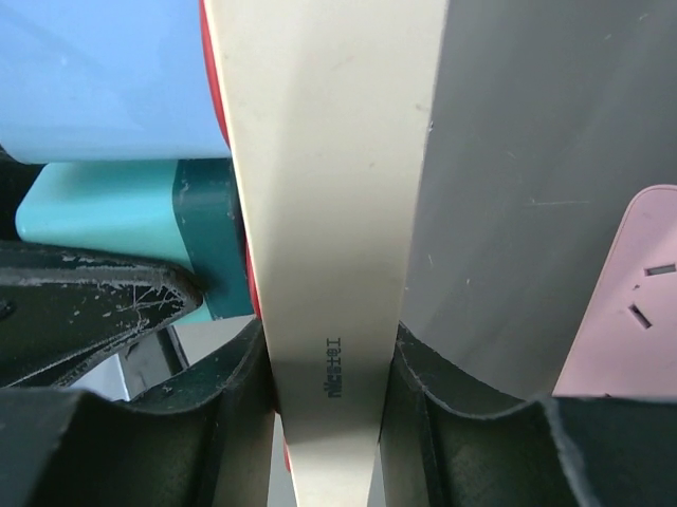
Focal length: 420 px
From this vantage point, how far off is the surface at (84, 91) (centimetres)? 6.7
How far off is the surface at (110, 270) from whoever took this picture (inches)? 3.3
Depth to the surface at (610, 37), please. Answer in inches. 5.8
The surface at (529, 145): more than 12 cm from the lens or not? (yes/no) yes
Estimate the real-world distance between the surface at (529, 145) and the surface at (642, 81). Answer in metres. 0.041
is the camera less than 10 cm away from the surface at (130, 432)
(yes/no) yes
